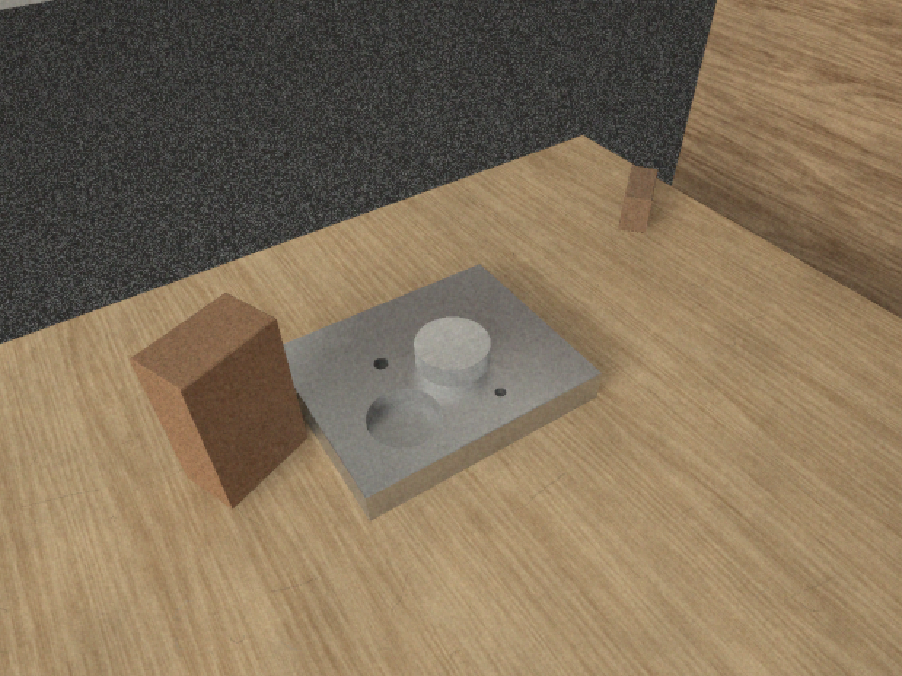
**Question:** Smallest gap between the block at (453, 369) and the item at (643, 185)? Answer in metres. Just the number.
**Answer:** 0.15

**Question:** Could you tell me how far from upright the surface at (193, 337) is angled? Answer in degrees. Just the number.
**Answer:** 90

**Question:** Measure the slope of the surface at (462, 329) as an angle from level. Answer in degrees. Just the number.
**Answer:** 0

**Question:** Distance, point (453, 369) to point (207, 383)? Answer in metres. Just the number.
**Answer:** 0.15

